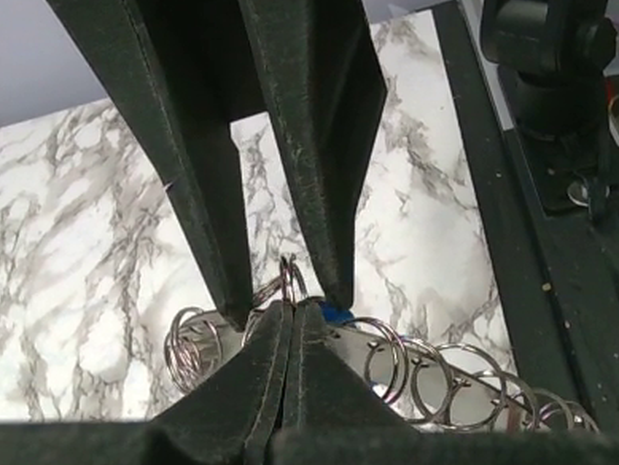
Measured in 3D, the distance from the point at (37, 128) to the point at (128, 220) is 280 millimetres.
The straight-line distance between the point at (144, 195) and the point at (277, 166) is 150 millimetres.
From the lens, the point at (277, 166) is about 624 millimetres away.
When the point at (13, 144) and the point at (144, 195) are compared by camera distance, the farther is the point at (13, 144).
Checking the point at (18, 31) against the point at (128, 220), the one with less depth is the point at (128, 220).
